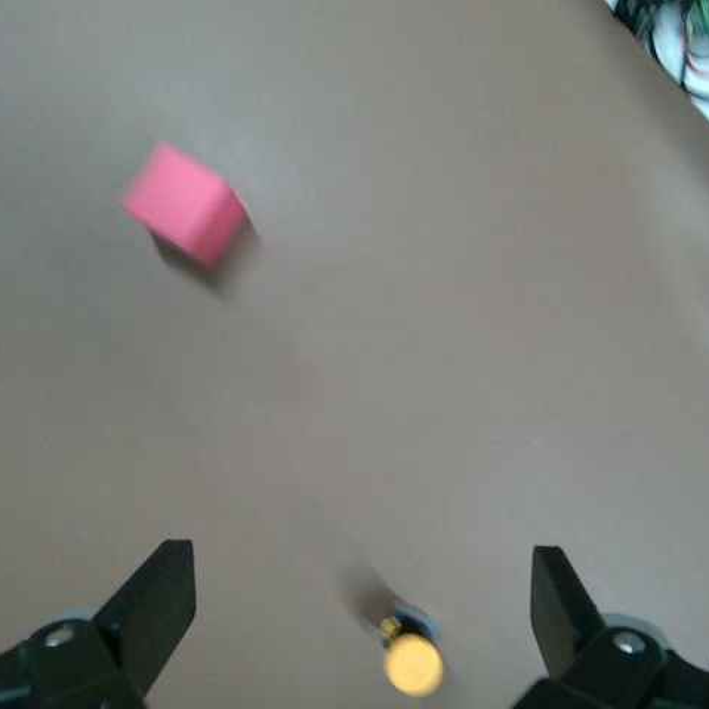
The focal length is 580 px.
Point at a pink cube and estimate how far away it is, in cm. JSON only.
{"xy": [176, 197], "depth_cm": 43.0}
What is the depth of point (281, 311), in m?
0.49
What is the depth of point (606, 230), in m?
0.51
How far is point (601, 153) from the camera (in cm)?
51.3
